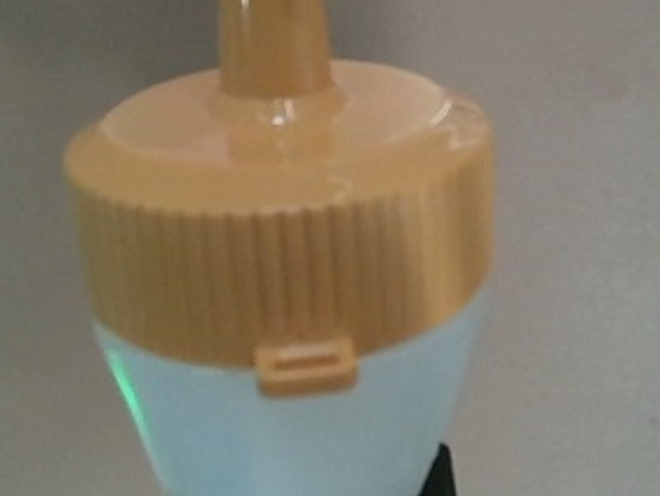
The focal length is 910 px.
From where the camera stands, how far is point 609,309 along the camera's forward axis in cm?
34.5

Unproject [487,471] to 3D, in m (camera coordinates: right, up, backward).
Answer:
(0.072, -0.101, -0.419)

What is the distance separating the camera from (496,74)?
282 mm

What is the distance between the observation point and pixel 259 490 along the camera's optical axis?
0.351 ft

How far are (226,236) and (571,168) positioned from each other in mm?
234

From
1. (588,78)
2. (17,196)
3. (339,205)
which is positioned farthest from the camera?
(17,196)

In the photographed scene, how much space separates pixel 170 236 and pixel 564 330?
28.6cm

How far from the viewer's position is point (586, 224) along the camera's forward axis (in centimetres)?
31.8

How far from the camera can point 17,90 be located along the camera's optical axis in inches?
12.08

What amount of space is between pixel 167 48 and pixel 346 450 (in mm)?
211

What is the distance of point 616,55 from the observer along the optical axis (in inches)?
10.73

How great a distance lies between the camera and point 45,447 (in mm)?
442

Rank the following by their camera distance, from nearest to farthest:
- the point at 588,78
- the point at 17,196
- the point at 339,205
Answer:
the point at 339,205 < the point at 588,78 < the point at 17,196

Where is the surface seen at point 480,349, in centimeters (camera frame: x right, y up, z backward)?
(6.0, -4.0, -36.6)

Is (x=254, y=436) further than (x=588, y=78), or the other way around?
(x=588, y=78)

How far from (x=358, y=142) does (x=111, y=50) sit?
21.3 cm

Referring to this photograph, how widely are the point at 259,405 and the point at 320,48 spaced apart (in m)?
0.043

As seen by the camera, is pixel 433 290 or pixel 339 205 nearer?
pixel 339 205

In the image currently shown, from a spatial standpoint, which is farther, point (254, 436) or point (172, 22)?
point (172, 22)

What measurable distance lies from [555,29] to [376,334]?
0.655 feet

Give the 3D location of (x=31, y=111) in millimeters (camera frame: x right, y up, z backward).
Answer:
(-101, 47, -311)

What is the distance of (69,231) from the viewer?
34.7cm

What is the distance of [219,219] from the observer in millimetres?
89
